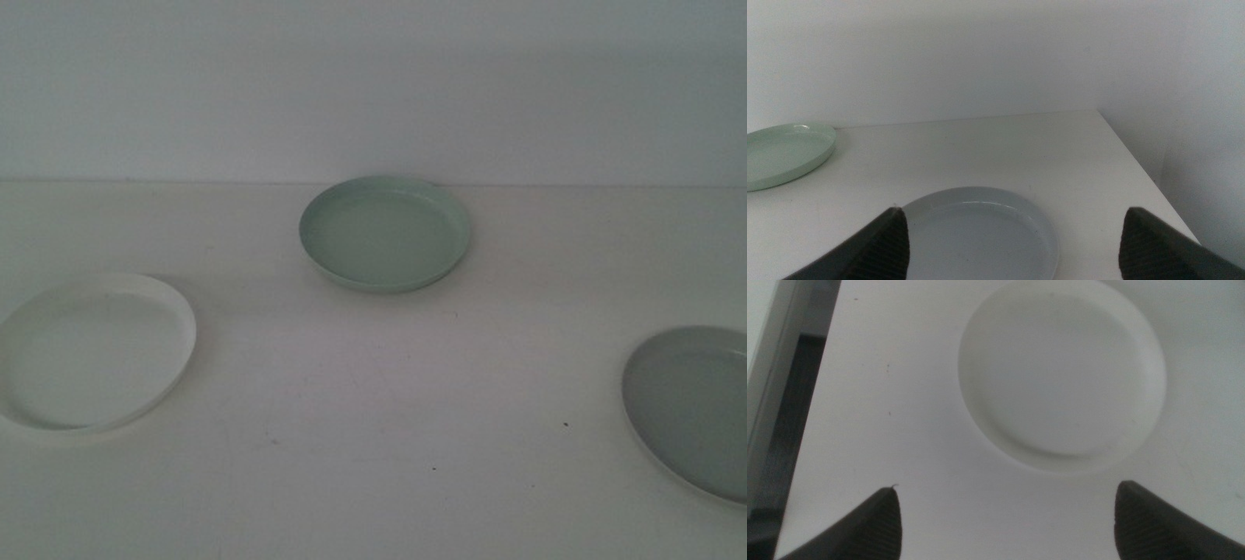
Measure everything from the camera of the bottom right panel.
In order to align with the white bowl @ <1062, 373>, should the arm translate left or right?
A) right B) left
A
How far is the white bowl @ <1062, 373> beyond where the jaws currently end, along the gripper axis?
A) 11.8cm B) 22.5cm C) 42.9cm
B
